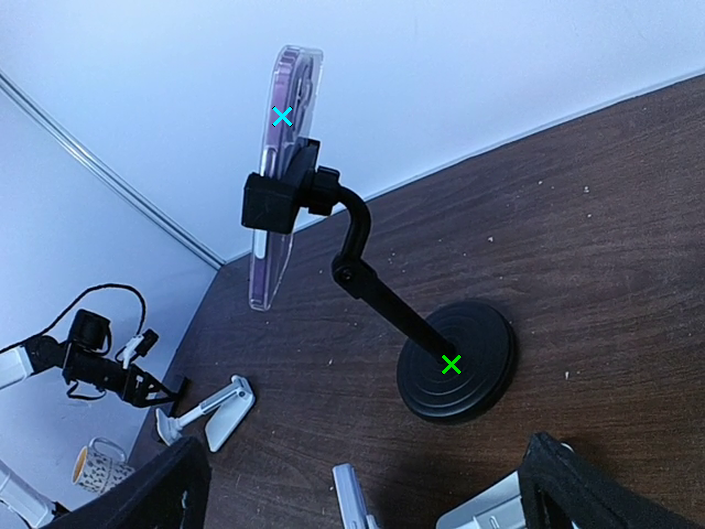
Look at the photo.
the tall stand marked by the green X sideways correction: 74 millimetres to the right
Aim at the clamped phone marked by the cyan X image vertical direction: up
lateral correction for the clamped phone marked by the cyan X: left
